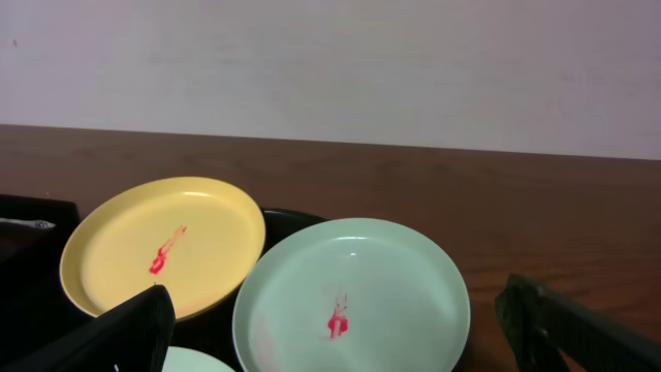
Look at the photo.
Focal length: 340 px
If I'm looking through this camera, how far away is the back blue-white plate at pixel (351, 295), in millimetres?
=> Along the camera's viewing axis, the back blue-white plate at pixel (351, 295) is 288 mm out.
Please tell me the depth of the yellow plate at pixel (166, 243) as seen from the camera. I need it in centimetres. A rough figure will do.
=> From where the picture was taken, the yellow plate at pixel (166, 243) is about 34 cm away.
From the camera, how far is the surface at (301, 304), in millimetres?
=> The surface at (301, 304) appears at a camera distance of 285 mm.
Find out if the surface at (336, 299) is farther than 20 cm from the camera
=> Yes
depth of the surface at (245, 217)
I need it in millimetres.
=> The surface at (245, 217) lies at roughly 373 mm from the camera.
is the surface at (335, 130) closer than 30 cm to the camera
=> No
